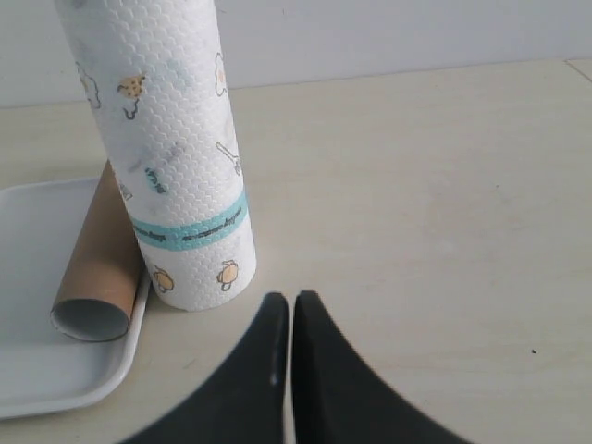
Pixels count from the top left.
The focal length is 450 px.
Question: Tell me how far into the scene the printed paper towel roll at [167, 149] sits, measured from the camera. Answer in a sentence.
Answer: From the viewpoint of this photo, the printed paper towel roll at [167, 149] is 26.0 centimeters away.

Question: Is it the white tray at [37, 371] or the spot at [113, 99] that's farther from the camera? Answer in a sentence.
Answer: Of the white tray at [37, 371] and the spot at [113, 99], the more distant from the viewpoint is the white tray at [37, 371].

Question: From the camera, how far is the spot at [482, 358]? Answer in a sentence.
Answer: The camera is separated from the spot at [482, 358] by 28.6 centimeters.

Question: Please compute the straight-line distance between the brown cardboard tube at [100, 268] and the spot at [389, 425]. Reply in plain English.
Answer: Straight-line distance, the brown cardboard tube at [100, 268] to the spot at [389, 425]: 29.7 centimeters.

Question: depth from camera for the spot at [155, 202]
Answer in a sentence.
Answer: The range from the camera to the spot at [155, 202] is 28.0 centimeters.

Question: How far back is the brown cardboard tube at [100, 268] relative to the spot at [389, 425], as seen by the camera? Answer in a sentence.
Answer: The brown cardboard tube at [100, 268] is farther from the camera than the spot at [389, 425] by 25.7 centimeters.

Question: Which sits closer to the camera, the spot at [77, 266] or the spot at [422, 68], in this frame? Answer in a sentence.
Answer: In this photo, of the spot at [77, 266] and the spot at [422, 68], the one closer to the camera is the spot at [77, 266].

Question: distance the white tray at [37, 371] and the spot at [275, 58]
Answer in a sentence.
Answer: The distance from the white tray at [37, 371] to the spot at [275, 58] is 47.6 centimeters.

